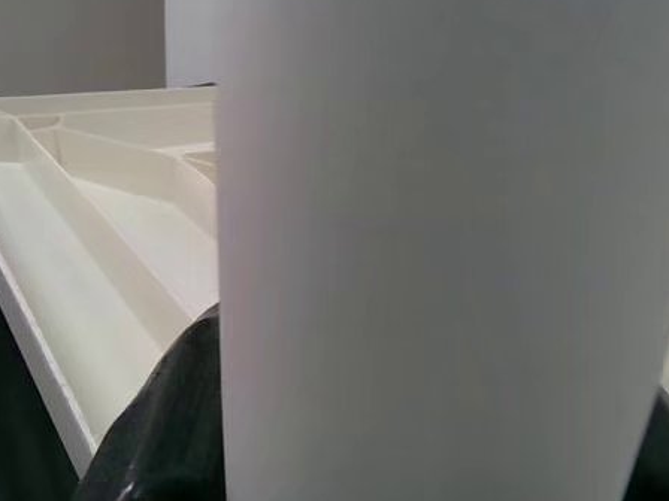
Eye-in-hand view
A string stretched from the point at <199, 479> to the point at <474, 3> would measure 0.047m.
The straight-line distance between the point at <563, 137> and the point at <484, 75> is 0.008m.
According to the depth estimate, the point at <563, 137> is 0.047m from the camera.
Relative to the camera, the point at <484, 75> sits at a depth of 0.045m.
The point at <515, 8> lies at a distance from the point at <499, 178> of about 0.012m.
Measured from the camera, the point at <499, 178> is 0.047m away.
